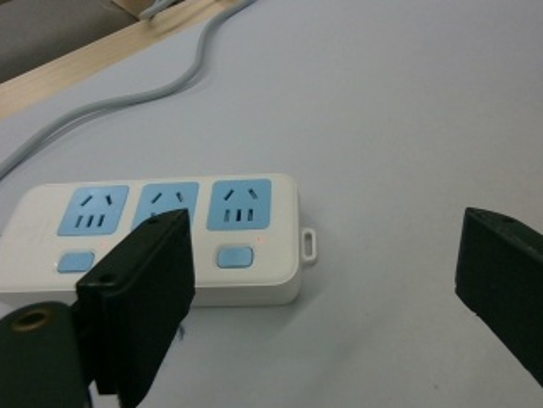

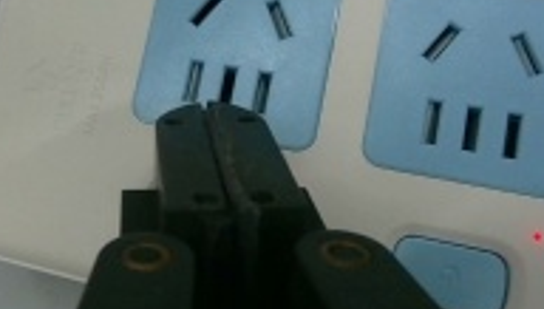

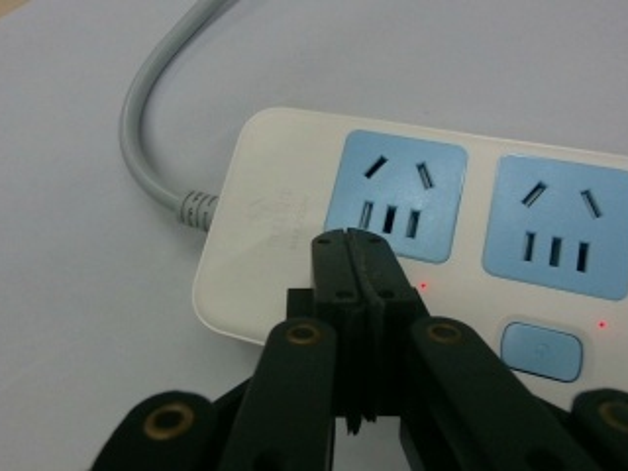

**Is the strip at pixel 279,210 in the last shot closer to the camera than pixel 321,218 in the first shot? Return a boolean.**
true

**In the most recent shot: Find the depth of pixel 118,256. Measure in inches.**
6.2 inches

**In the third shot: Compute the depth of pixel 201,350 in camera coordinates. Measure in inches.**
5.7 inches

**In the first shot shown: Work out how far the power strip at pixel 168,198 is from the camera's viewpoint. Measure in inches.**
8.5 inches

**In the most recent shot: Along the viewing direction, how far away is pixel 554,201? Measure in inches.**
4.3 inches

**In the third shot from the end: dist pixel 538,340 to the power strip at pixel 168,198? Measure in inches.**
7.3 inches

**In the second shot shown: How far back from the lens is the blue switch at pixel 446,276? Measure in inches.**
4.3 inches

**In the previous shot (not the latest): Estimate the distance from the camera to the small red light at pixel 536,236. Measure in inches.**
4.3 inches

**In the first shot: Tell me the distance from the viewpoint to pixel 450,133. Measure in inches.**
10.4 inches

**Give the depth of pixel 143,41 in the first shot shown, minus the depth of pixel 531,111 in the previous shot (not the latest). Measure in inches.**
12.6 inches

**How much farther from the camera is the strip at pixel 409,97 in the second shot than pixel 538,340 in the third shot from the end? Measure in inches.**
1.7 inches

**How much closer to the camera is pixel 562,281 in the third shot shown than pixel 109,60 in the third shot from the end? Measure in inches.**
12.1 inches

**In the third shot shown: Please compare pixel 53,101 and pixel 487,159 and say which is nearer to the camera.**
pixel 487,159

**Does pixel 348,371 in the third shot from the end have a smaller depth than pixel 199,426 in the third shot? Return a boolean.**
false

